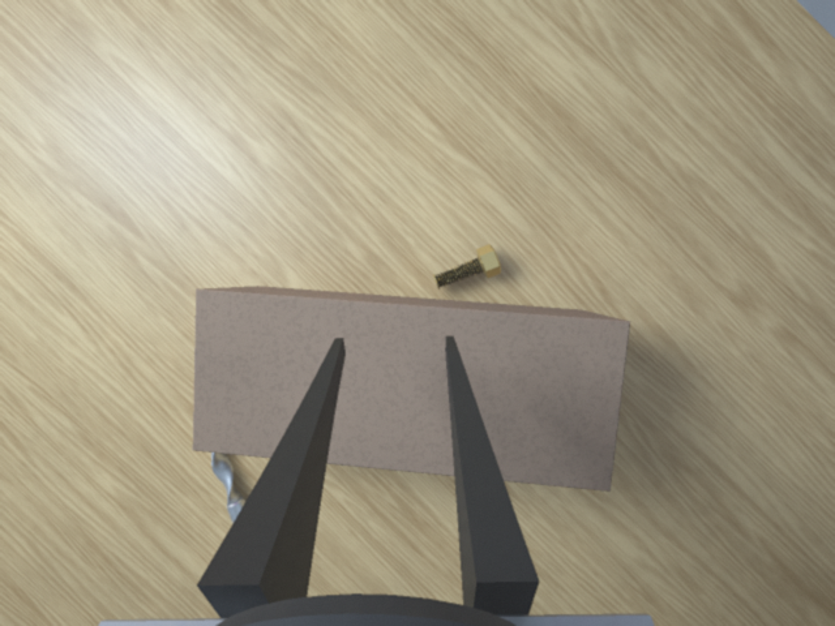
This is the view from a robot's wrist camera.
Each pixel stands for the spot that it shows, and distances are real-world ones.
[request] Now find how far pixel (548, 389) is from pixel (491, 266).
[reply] 3.0 inches
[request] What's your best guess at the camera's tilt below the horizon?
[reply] 84°
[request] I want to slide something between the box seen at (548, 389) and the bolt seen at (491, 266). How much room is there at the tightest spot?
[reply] 0.2 inches
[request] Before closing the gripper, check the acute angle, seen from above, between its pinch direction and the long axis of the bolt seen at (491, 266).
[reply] 21°
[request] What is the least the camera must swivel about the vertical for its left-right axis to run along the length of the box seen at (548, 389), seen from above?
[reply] 4°
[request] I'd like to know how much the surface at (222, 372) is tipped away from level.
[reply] 0°
